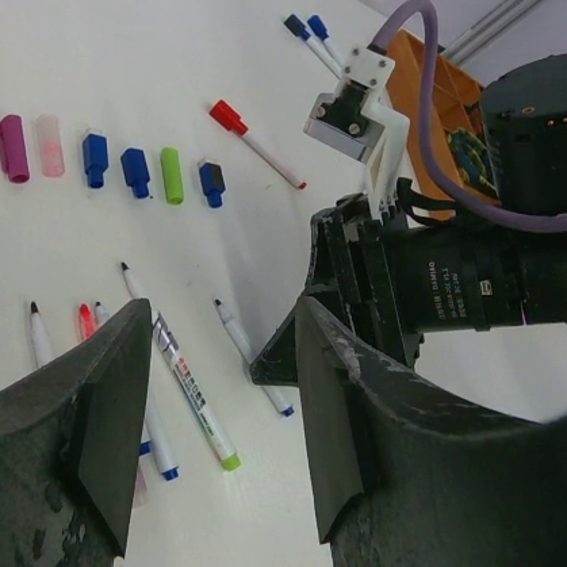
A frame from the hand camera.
my fingertips and the pen seen at column 283, row 405, less than 400 millimeters apart? (yes/no) Yes
Give the lateral move that would center the gripper on the blue cap seen at column 133, row 160. (in millimeters) Roughly is fine. Digits only. Positive means left. 61
fingertips to the red cap seen at column 223, row 114 under 700 millimeters? (yes/no) Yes
Compute the distance along the gripper's forward axis from the finger tips to the blue cap seen at column 133, row 160. (in millimeters) Roughly is fine. Digits only. 185
